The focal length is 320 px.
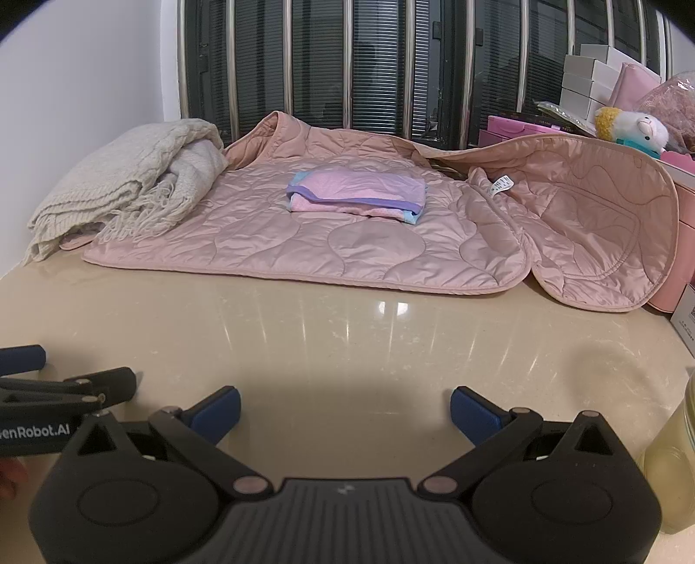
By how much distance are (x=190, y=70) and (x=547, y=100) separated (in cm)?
85.4

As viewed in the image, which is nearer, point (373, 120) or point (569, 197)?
point (569, 197)

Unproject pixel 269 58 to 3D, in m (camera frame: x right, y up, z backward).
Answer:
(-0.177, 0.591, -0.556)

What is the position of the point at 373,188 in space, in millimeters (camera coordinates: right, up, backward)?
(30, 143, -346)

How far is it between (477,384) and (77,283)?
0.38 meters

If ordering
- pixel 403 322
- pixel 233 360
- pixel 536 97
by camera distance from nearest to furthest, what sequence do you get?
pixel 233 360
pixel 403 322
pixel 536 97

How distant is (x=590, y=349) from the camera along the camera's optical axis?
18.3cm

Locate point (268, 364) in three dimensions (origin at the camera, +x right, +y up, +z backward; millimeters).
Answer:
(-44, -28, -179)

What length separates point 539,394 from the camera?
15.7 cm

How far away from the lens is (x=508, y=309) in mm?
219

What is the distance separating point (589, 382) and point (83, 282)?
0.45 m

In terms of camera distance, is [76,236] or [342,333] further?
[76,236]

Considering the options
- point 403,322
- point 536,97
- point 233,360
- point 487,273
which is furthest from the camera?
point 536,97

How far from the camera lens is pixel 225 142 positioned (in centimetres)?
66.0

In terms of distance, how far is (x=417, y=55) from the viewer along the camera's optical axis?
56.2 centimetres

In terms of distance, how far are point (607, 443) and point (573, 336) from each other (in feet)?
0.55

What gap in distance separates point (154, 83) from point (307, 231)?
78.5 cm

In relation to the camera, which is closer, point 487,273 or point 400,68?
point 487,273

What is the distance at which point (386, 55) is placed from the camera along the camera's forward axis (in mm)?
556

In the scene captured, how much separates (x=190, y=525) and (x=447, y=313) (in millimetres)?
203

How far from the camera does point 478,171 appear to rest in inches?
17.49

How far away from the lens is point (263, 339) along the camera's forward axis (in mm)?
196

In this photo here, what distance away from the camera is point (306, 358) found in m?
0.18
